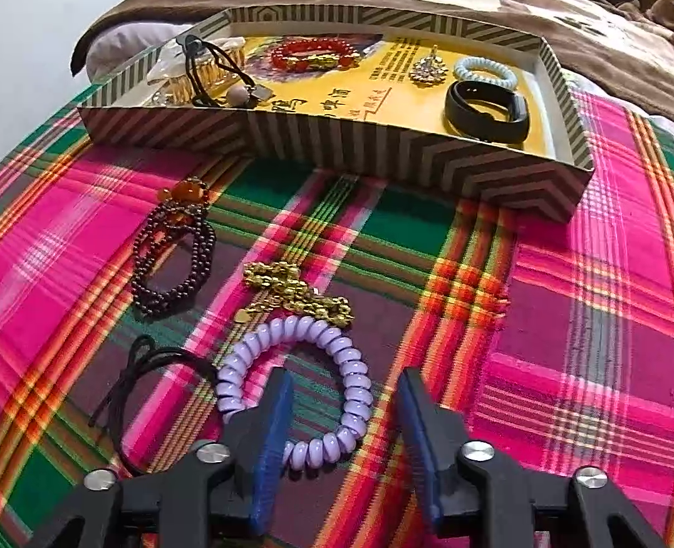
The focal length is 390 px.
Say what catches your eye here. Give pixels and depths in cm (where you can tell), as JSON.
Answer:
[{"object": "red bead bracelet", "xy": [310, 52]}, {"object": "striped box tray", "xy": [407, 162], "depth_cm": 17.8}, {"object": "black band", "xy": [484, 110]}, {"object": "pale blue coil", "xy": [484, 73]}, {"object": "lilac coil bracelet", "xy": [310, 394]}, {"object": "black cord", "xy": [143, 389]}]

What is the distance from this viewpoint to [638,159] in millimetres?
215

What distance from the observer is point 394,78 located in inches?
10.37

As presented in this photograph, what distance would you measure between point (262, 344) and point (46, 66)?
148.7cm

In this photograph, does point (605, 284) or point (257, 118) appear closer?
point (605, 284)

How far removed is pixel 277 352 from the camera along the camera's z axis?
138 millimetres

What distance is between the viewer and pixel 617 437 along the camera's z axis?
0.351 ft

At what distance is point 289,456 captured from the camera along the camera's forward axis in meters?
0.112

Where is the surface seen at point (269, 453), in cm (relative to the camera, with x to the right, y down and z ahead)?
(-1.6, 4.2, 8.3)

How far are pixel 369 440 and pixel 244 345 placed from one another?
0.054 m

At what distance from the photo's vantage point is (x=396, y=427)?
119 millimetres

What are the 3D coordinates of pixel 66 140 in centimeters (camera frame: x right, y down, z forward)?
(-23.0, -11.5, 25.5)

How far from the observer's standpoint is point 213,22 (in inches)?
12.88

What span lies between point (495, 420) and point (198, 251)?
0.457ft

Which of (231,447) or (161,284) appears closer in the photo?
(231,447)

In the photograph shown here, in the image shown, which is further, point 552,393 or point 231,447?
point 552,393

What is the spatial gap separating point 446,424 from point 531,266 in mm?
99

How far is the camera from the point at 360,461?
0.113 m
